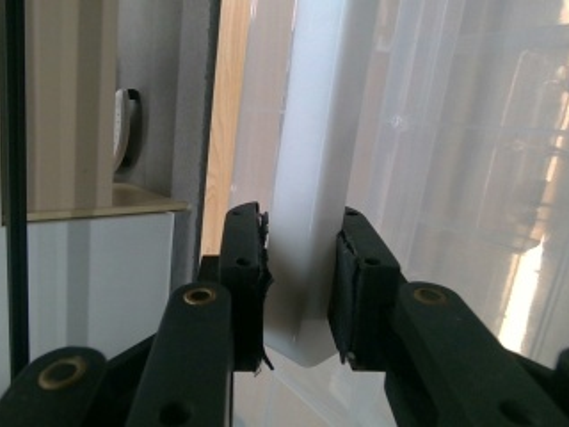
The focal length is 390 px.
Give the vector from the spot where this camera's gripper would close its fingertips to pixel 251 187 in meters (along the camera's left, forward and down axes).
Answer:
(0.038, 0.323, -0.035)

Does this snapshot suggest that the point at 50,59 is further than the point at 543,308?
Yes

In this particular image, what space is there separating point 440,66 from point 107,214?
1282 mm

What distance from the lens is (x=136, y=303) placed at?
146.5 centimetres

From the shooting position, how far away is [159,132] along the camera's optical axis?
167.0cm

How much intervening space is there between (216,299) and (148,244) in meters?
1.475

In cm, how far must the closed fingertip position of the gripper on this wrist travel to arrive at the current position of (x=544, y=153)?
21.9

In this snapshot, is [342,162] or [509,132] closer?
[342,162]

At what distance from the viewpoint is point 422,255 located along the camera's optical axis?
0.312m

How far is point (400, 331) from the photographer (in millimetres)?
72

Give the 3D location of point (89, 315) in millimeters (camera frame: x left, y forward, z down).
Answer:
(706, 1335, 371)

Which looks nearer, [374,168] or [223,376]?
[223,376]

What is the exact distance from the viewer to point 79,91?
119.7 cm

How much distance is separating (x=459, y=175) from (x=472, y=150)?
1.9 centimetres

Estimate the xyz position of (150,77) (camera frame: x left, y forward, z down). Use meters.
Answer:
(0.609, 1.691, -0.617)

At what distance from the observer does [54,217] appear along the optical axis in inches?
47.48

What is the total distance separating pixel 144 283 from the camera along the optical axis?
1473 millimetres

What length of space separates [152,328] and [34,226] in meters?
0.630

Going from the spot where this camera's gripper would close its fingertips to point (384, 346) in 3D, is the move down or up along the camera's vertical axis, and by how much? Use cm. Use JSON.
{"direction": "down", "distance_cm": 2.1}

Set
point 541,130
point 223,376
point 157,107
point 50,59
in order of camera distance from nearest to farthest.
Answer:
point 223,376 → point 541,130 → point 50,59 → point 157,107

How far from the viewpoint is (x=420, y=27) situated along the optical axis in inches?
11.80

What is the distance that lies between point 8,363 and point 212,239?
1.165 metres

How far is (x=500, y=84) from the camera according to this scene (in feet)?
0.877

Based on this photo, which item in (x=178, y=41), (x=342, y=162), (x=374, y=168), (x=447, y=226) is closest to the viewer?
(x=342, y=162)

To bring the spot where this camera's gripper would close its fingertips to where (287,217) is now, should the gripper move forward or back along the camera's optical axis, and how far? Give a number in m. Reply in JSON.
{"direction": "back", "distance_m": 0.020}

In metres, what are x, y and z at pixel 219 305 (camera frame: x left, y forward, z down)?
(0.012, 0.071, 0.017)

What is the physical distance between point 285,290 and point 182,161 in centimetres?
154.8
